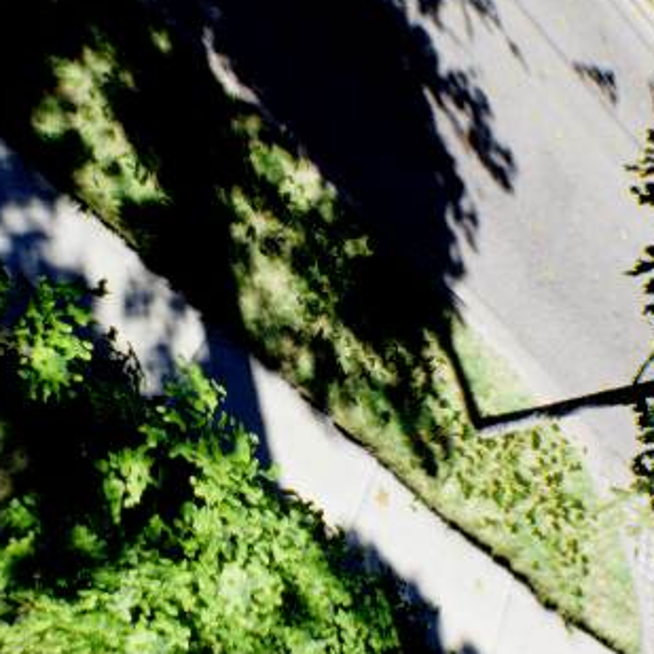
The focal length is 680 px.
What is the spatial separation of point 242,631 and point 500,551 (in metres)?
3.65

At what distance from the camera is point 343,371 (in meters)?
5.62

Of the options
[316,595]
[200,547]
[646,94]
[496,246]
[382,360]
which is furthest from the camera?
[646,94]

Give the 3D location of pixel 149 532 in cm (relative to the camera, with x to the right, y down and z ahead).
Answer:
(-86, 99, 310)

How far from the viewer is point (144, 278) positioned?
4768mm

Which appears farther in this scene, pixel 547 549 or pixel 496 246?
pixel 496 246

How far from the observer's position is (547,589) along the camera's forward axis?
6.32 meters

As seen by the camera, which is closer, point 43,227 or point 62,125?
point 43,227

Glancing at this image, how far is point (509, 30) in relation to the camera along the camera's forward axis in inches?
382

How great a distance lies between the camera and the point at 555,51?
10.4 metres

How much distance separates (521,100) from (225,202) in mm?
5342

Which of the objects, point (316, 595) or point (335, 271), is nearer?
point (316, 595)

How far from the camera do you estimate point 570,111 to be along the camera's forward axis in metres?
10.0

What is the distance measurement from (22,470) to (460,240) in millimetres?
5151

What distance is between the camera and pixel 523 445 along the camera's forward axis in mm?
6796

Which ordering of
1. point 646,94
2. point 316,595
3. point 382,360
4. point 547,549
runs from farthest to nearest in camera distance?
point 646,94
point 547,549
point 382,360
point 316,595

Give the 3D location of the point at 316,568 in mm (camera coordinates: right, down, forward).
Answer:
(-76, 1308, 3619)

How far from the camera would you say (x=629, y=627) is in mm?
6865

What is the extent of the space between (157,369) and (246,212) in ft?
5.33

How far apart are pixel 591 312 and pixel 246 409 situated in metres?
5.19

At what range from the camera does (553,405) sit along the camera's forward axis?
5.86 metres

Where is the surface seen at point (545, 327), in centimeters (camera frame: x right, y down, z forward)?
(231, 3, 786)

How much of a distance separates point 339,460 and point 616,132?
7723 mm
